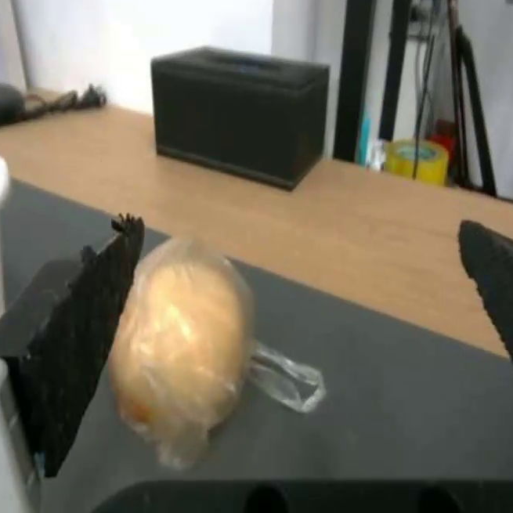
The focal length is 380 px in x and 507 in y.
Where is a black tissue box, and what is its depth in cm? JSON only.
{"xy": [243, 114], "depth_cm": 44.4}
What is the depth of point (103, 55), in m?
0.677
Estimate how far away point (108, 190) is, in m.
0.437
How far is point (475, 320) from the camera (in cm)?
30.1
